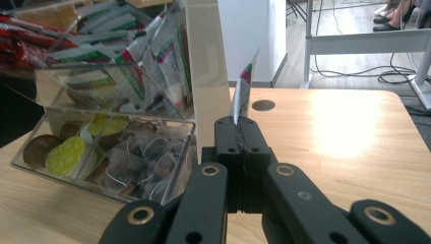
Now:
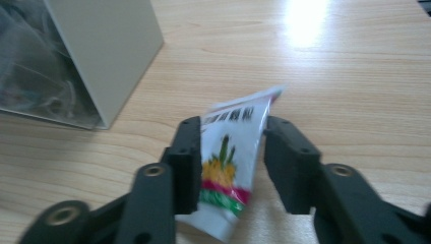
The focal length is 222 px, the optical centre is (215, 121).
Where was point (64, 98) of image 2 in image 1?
hidden
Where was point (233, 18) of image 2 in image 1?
[287, 143]
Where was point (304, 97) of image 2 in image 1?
hidden
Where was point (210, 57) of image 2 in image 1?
hidden
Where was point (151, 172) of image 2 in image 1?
on the gripper
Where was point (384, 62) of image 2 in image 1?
[403, 203]
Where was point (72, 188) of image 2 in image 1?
out of view
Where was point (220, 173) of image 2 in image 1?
out of view
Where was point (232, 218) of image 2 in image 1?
out of view
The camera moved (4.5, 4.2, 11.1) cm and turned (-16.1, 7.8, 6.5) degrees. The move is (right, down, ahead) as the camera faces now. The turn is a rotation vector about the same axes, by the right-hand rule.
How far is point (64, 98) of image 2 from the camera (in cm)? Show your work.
Same point in image 1: hidden, so can't triangulate
Estimated depth ≈ 14.8 cm
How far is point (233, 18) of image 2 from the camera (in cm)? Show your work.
Same point in image 1: (287, 143)
Lens distortion: small
With the camera's turn undone = (287, 143) rotated by (16.1, -7.8, -6.5) degrees = (254, 74)
Shift in y = 74 − 18 = 56 px
Pixels from centre = 74 − 121 = -47 px
Depth = (focal length × move down − pixels from centre × move ahead) / shift = (222 × 4.2 − (-47) × 11.1) / 56 = (932.4 − (-521.7)) / 56 = 1454.1 / 56 = 26.0 cm
